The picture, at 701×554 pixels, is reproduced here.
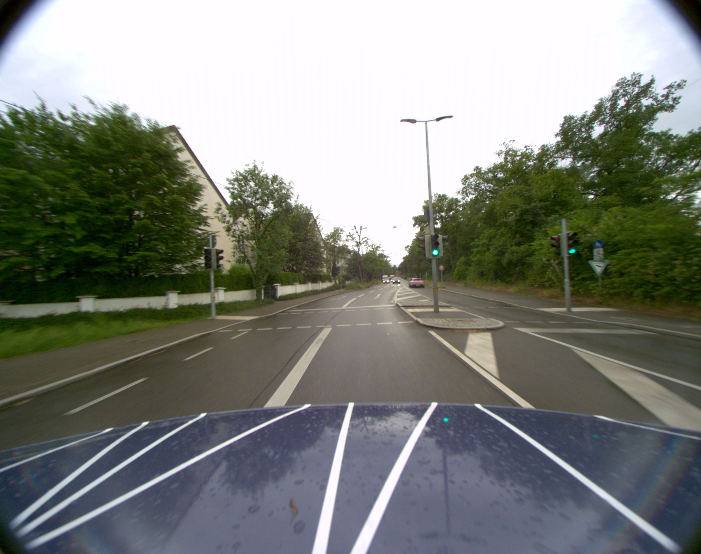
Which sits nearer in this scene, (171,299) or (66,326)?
(66,326)

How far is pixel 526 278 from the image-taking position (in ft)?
68.0

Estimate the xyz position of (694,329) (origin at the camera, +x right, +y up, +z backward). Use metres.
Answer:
(9.60, -1.40, -6.90)

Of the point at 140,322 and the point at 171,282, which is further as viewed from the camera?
the point at 171,282

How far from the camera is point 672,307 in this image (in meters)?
8.94

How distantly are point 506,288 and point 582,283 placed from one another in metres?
9.56

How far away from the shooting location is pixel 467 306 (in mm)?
13453

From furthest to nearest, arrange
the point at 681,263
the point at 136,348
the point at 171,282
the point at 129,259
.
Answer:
the point at 171,282, the point at 129,259, the point at 681,263, the point at 136,348

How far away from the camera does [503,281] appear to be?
2727cm

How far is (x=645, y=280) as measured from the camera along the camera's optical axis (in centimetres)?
938

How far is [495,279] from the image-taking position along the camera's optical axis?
2820cm

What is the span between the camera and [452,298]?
1796cm

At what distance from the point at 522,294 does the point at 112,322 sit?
24211 mm

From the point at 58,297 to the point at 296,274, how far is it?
17.1 metres

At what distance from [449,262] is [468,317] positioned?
49309mm

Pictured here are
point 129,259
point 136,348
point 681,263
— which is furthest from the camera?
point 129,259

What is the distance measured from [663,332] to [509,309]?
5490 mm

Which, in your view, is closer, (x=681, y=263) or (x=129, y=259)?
(x=681, y=263)

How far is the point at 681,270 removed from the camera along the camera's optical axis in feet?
27.3

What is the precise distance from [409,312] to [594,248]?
30.4ft

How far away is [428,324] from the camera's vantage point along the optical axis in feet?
26.4

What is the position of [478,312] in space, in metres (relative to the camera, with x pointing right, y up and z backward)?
(5.79, -1.48, -11.28)

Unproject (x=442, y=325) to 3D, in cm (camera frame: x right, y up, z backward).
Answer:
(288, -146, -784)
